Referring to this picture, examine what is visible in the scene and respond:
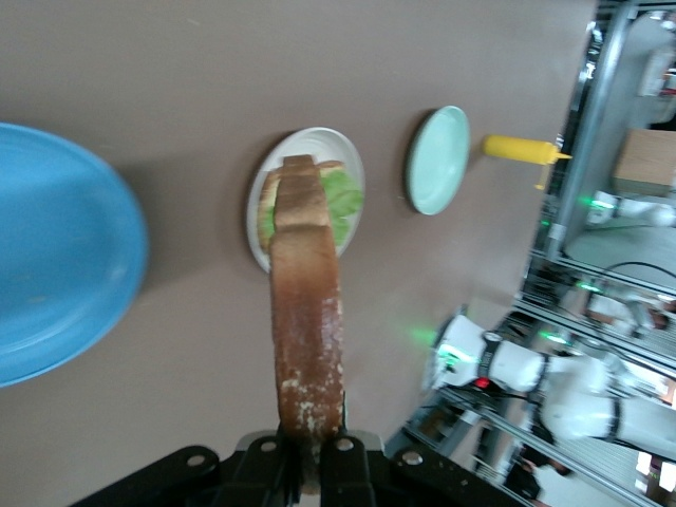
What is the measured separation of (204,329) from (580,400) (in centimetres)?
89.0

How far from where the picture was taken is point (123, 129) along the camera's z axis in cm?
35.1

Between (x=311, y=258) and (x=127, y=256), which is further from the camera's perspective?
(x=127, y=256)

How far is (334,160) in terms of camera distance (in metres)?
0.56

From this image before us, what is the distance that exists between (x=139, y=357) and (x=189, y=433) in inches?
6.00

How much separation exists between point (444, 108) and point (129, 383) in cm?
63.6

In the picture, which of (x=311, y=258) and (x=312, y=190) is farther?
(x=312, y=190)

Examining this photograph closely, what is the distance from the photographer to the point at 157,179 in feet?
1.27

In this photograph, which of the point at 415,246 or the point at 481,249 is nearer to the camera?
the point at 415,246

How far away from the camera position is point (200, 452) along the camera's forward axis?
11.1 cm

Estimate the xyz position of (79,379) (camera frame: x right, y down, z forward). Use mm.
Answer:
(-252, 117, 390)

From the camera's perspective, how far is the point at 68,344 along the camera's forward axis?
0.36 m

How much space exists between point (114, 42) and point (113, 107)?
0.05m

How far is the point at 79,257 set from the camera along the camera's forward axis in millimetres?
352

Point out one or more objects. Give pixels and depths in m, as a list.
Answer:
- blue plate [53, 255]: 0.336 m
- slice [307, 329]: 0.111 m

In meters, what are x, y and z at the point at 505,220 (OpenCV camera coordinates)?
(0.514, -0.118, 1.282)

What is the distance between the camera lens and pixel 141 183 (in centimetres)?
37.7

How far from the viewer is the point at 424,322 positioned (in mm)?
1027
